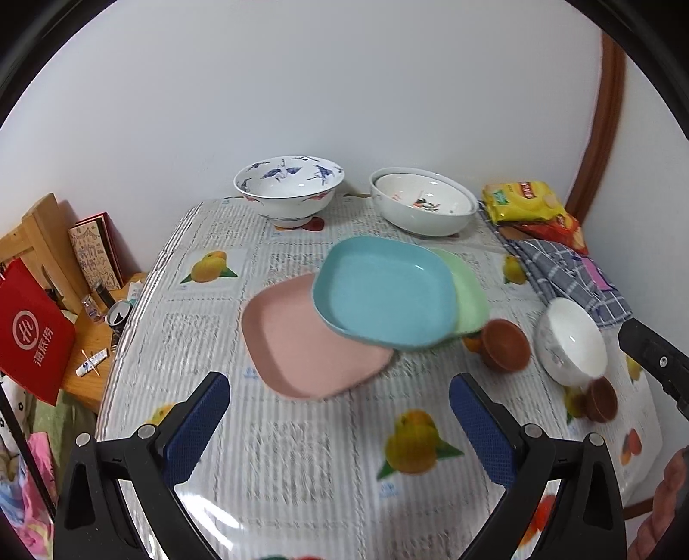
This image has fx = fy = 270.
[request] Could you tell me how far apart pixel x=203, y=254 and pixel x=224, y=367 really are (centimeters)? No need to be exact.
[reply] 20 cm
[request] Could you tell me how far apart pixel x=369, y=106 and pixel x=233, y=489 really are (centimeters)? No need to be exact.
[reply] 59 cm
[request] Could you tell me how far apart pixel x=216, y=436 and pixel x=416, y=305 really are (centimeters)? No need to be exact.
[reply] 24 cm
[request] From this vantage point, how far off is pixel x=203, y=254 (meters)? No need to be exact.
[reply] 0.37 m
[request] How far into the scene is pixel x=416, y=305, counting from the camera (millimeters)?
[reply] 271 mm
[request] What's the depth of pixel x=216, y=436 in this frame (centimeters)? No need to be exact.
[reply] 21 cm
